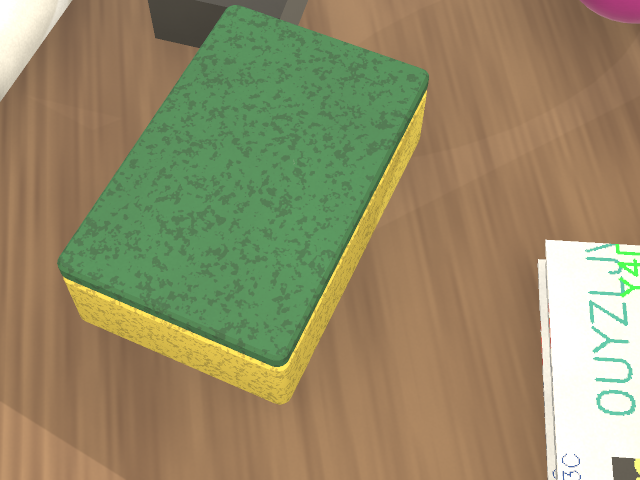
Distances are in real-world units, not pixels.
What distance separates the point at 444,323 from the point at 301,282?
0.053m

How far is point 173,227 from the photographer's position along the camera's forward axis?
269mm

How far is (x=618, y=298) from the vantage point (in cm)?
28.2

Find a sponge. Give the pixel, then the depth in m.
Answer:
(248, 201), 0.274 m

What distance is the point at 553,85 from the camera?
33.6cm

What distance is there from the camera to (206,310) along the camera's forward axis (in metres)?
0.257

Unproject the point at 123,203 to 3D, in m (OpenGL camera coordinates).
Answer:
(-0.053, 0.010, -0.273)

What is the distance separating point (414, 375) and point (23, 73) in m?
0.167

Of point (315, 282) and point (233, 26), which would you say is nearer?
point (315, 282)

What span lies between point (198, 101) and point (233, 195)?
0.113 feet

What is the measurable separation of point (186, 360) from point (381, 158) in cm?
7.8

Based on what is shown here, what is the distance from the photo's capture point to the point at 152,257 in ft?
0.868

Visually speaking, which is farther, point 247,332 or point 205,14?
point 205,14

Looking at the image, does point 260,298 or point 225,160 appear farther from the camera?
point 225,160

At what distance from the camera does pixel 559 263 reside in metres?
0.287

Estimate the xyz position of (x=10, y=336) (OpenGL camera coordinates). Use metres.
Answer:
(-0.089, -0.028, -0.289)

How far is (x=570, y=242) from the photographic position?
0.291 meters

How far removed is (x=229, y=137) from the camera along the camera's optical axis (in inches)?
11.20
